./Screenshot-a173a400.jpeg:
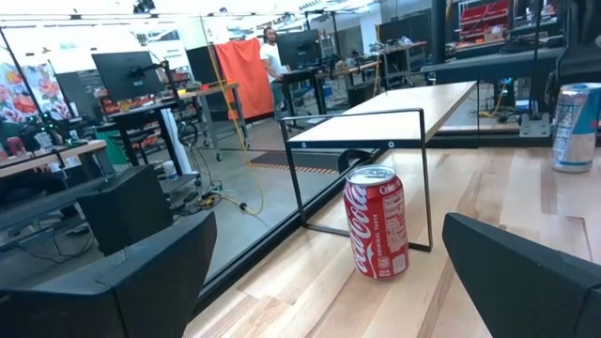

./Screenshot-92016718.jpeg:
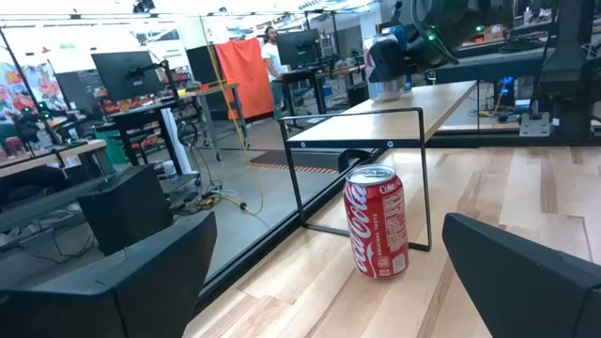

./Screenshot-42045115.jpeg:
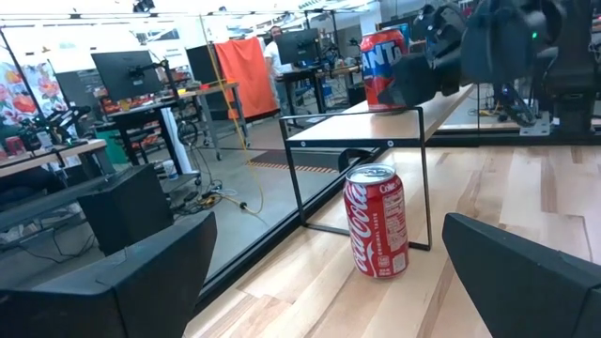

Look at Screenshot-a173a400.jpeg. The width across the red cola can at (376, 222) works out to 6.0 cm.
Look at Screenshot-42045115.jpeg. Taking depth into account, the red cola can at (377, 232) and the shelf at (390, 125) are 14.9 cm apart.
